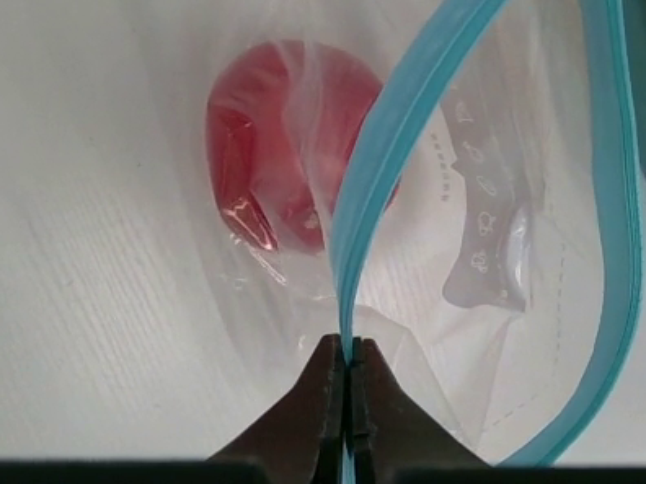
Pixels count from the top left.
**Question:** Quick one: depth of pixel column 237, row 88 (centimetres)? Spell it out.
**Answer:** twenty-six centimetres

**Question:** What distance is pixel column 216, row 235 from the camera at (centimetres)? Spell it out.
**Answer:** twenty-nine centimetres

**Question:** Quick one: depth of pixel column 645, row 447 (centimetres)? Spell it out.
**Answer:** thirty-four centimetres

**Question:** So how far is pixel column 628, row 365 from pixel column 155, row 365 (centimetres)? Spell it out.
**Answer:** twenty-four centimetres

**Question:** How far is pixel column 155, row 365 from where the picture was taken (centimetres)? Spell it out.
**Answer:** twenty-nine centimetres

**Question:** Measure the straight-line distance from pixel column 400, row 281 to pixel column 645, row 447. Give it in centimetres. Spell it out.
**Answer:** eighteen centimetres

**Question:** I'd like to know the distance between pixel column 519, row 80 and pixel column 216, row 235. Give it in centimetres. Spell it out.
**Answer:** fifteen centimetres

